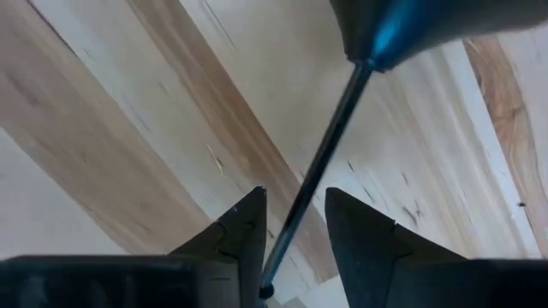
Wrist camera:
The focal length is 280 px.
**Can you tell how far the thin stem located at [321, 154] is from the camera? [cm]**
11.9

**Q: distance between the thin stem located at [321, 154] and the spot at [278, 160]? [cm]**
1.9

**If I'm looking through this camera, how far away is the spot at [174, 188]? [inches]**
4.8

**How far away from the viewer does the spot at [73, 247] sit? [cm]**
12.6

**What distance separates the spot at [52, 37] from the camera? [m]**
0.101

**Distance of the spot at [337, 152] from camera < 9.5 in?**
yes

